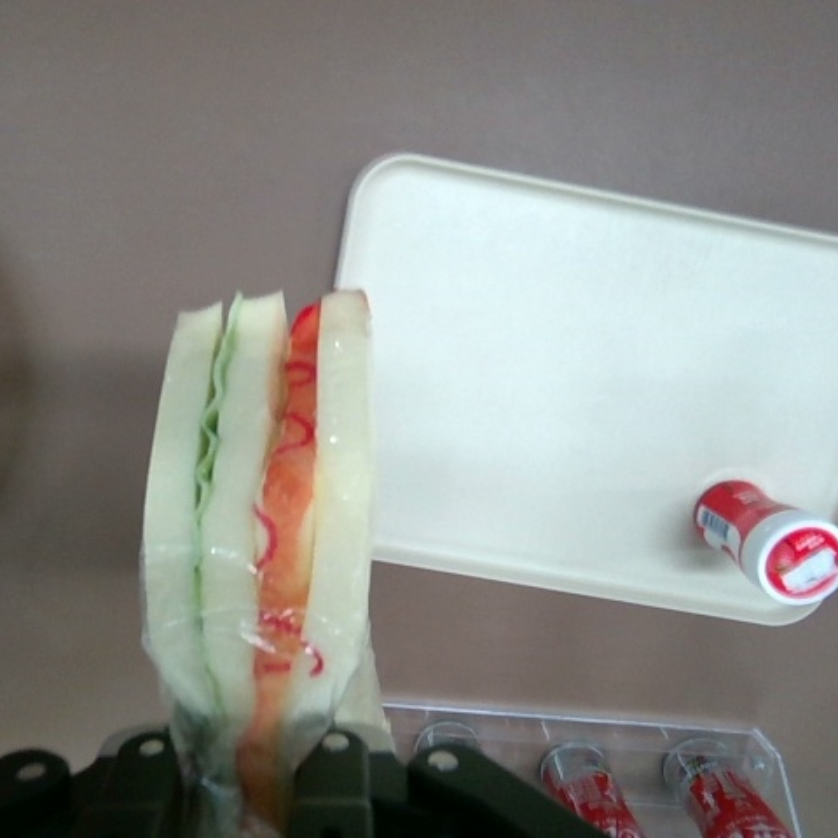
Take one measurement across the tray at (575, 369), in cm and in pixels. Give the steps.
Physical span: about 26.8 cm
Opposite edges: (576, 592), (642, 201)
Span in the image = sqrt((642 - 576)^2 + (592 - 201)^2) = 397 px
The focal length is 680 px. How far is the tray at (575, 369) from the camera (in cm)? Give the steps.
Depth = focal length * physical span / span in the image = 680 * 26.8 / 397 = 45.9 cm
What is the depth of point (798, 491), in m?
0.462
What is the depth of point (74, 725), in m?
0.523
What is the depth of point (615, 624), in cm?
49.1
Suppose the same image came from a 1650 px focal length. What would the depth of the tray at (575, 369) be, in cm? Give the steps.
Depth = focal length * physical span / span in the image = 1650 * 26.8 / 397 = 111.4 cm
